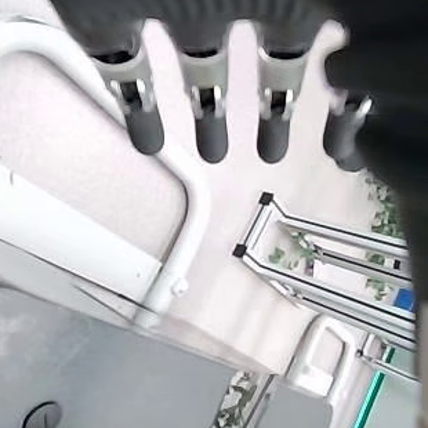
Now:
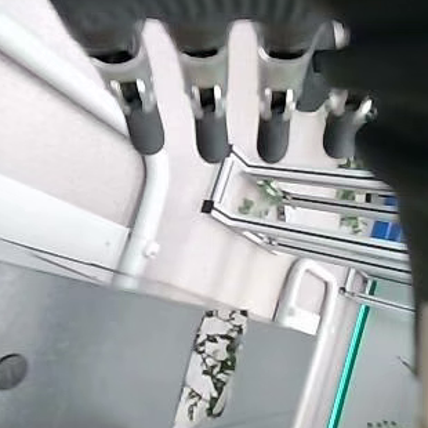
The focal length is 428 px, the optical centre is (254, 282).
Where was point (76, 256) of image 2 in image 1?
[105, 282]
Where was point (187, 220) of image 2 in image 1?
[218, 261]
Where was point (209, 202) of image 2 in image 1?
[242, 246]
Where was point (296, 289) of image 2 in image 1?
[313, 346]
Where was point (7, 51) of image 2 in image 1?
[82, 84]
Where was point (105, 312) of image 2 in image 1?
[144, 364]
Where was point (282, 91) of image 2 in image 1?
on the gripper
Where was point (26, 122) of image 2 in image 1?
[86, 150]
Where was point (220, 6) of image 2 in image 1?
on the gripper
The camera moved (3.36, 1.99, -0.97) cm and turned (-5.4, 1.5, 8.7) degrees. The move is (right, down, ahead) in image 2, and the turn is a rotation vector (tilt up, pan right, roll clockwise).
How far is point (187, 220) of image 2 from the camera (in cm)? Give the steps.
In image 1: (218, 261)
Lens distortion: small
Corrected for the turn = (218, 261) rotated by (5.4, -1.5, -8.7) degrees = (200, 227)
Parallax in x = 200 - 187 = 13 px
Pixels from centre = 200 - 254 = -54 px
Depth = (focal length × move right - pixels from centre × move ahead) / parallax = (428 × 3.36 - (-54) × (-0.97)) / 13 = (1438.08 - 52.38) / 13 = 1385.7 / 13 = 106.6 cm
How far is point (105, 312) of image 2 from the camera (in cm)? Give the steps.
In image 1: (144, 364)
Lens distortion: small
Corrected for the turn = (144, 364) rotated by (5.4, -1.5, -8.7) degrees = (144, 340)
Parallax in x = 144 - 105 = 39 px
Pixels from centre = 144 - 254 = -110 px
Depth = (focal length × move right - pixels from centre × move ahead) / parallax = (428 × 3.36 - (-110) × (-0.97)) / 39 = (1438.08 - 106.7) / 39 = 1331.38 / 39 = 34.1 cm
